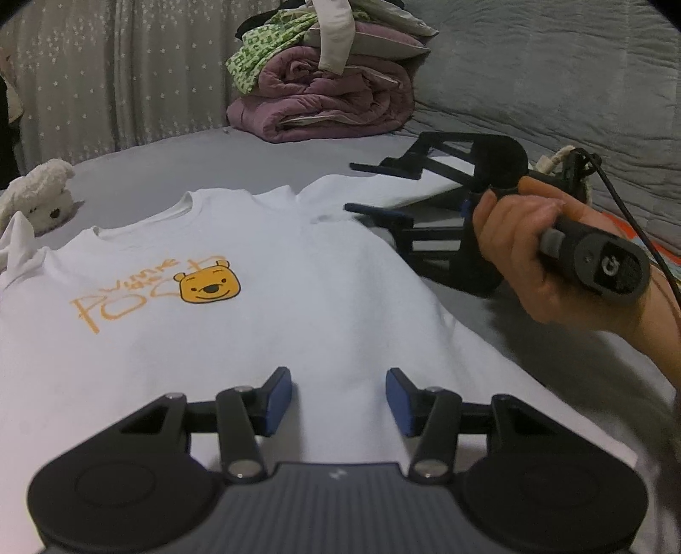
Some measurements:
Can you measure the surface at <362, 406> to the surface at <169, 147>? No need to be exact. 109 centimeters.
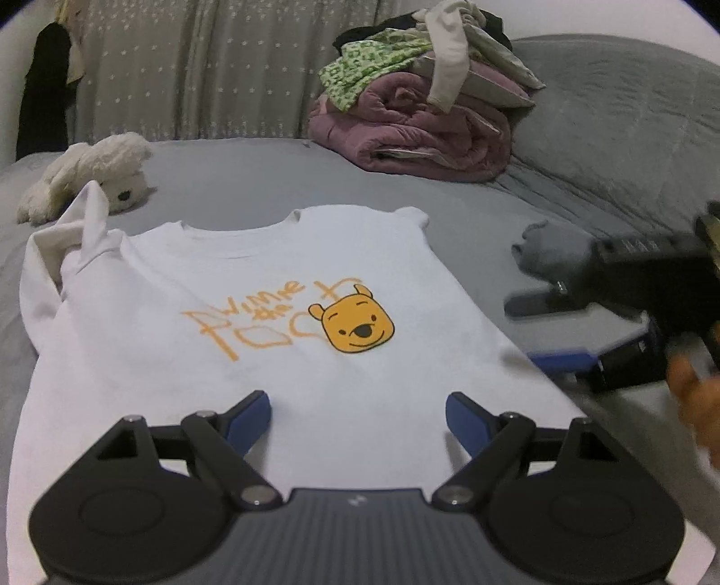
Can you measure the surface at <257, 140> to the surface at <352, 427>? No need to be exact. 128 centimeters.
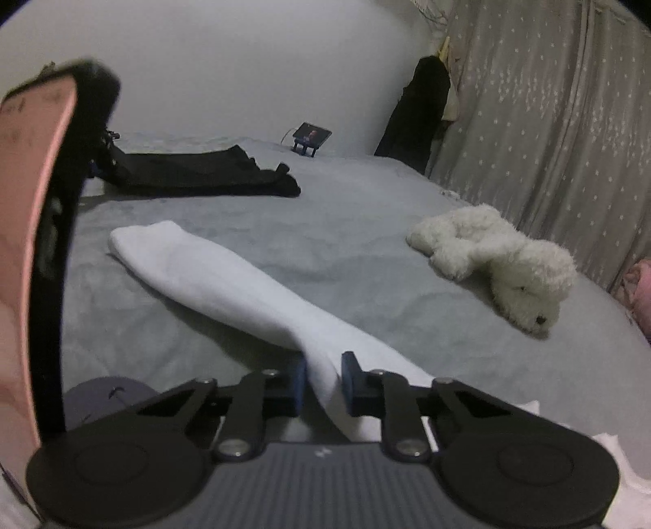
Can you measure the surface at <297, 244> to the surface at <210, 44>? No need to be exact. 144 centimeters.
